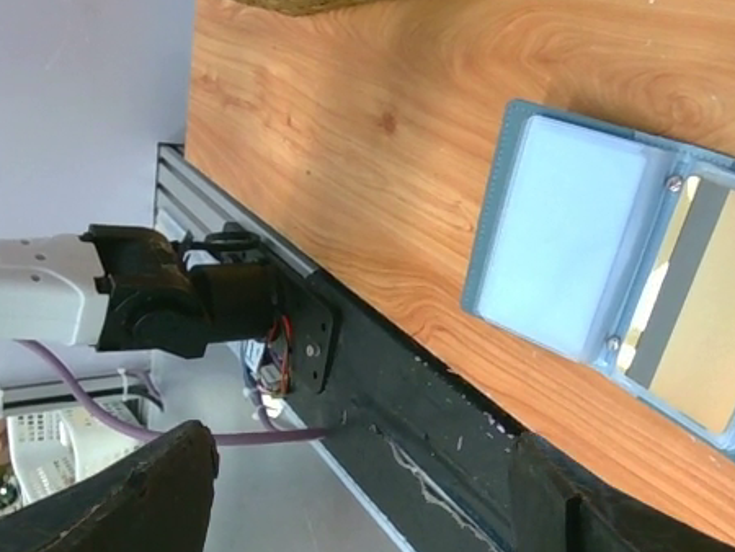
### Which side of the frame should the arm head for if it wants to avoid the grey strip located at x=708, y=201: right or left? Format: JSON
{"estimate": "left"}

### Would you disagree or agree that, from the camera's view, the grey strip is not on the gripper's left? Format: JSON
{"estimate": "agree"}

